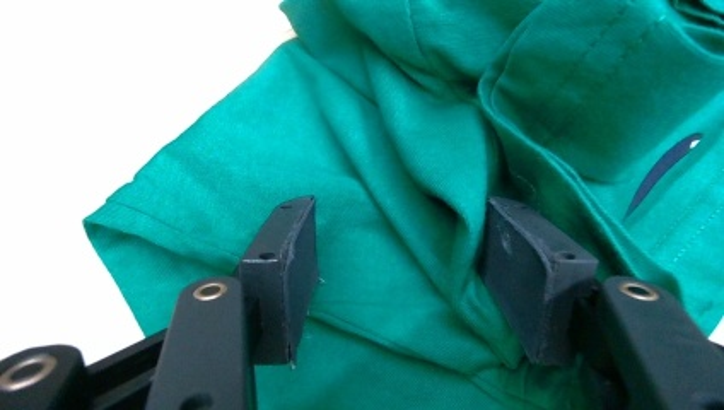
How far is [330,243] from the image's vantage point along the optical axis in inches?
5.16

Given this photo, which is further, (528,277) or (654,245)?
(654,245)

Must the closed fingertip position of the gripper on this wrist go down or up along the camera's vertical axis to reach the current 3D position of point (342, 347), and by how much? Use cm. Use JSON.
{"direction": "down", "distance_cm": 4.1}

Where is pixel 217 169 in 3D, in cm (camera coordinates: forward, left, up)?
(13.6, 5.3, 1.3)

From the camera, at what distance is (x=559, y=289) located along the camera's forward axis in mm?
71

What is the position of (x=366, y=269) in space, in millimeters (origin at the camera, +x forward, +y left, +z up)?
(127, -2, -22)

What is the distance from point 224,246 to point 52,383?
75 mm

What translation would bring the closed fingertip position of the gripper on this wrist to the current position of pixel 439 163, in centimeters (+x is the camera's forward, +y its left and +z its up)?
(0.2, -1.3, 1.9)

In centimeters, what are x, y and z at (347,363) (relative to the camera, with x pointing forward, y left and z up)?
(12.1, 0.5, -5.2)

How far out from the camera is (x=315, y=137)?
0.147m

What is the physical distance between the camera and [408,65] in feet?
0.430

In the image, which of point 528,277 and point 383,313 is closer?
point 528,277

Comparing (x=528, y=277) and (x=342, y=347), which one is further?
(x=342, y=347)

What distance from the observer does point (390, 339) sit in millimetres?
114

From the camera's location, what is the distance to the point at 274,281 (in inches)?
2.87

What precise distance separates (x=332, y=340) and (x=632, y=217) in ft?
0.342

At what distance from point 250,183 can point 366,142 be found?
1.76 inches

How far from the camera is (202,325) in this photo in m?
0.059

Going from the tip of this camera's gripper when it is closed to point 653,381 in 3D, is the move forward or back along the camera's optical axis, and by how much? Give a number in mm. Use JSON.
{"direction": "back", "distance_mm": 65}

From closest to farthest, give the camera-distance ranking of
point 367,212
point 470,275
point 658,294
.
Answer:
point 658,294 → point 470,275 → point 367,212

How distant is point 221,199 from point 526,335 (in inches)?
4.13

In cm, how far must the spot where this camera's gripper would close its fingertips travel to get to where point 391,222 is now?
1.4

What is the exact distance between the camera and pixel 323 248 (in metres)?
0.131

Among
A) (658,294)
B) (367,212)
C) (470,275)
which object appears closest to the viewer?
(658,294)

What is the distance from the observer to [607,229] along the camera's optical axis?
0.299 ft

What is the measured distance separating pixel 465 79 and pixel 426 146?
1.08 inches

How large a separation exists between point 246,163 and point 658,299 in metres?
0.123
